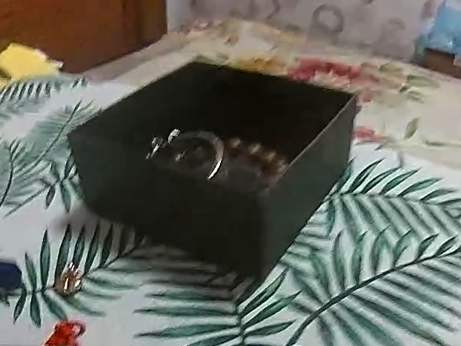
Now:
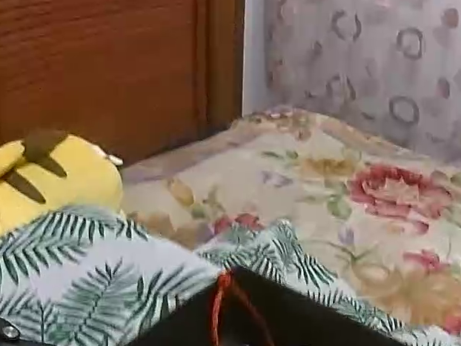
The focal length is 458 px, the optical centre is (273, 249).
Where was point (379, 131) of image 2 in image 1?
[306, 35]
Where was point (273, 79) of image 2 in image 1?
out of view
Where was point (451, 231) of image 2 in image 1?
[384, 111]
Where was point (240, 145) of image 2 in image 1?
[173, 51]
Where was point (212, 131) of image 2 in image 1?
[142, 44]
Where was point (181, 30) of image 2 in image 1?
out of view
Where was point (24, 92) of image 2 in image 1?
out of view
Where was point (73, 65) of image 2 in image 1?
out of view
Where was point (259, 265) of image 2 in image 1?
hidden
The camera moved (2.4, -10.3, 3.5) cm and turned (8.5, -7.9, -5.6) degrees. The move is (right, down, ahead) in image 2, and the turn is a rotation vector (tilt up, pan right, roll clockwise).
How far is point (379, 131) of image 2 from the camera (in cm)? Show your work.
In image 1: (306, 35)
Lens distortion: too large to triangulate
Depth ≈ 211.7 cm
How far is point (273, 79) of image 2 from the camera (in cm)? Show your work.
In image 1: out of view, so can't triangulate
Depth ≈ 231.0 cm
